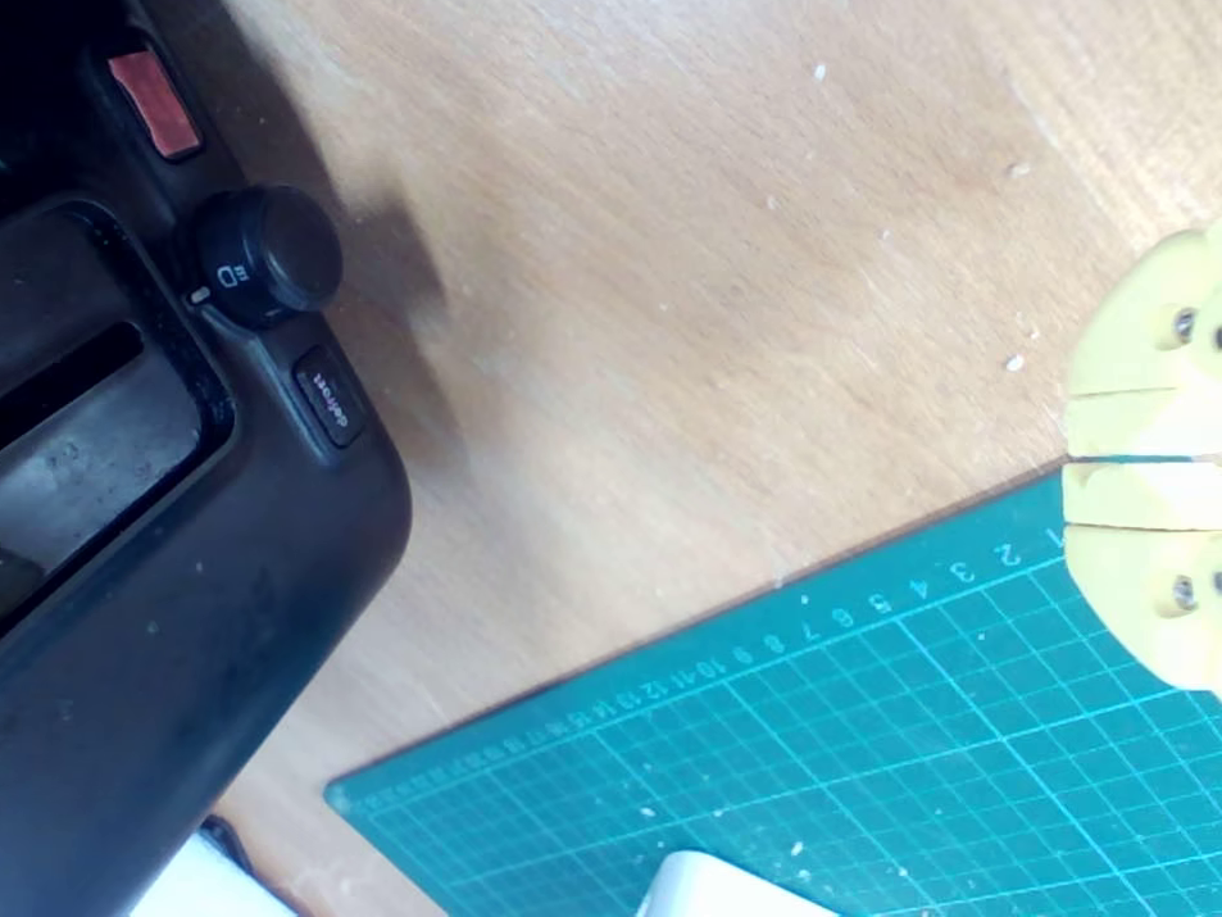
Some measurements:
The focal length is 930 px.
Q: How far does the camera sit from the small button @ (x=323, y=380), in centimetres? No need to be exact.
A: Estimated at 30 cm.
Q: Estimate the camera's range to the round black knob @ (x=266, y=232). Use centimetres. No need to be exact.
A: It's 26 cm away.
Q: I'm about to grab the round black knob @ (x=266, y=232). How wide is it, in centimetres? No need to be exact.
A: 4 cm or so.
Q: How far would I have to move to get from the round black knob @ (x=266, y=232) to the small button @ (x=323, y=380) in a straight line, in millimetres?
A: Looks like 55 mm.
